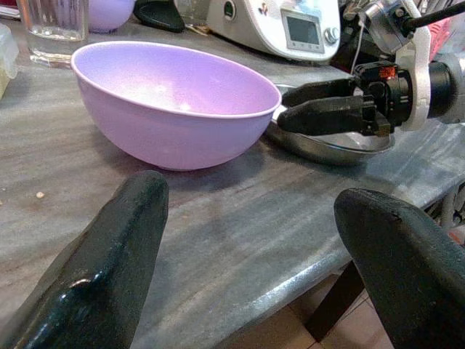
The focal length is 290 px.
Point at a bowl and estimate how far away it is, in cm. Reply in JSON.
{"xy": [165, 123], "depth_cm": 15.7}
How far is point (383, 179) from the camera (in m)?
0.281
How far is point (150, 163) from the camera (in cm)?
19.5
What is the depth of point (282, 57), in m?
0.656
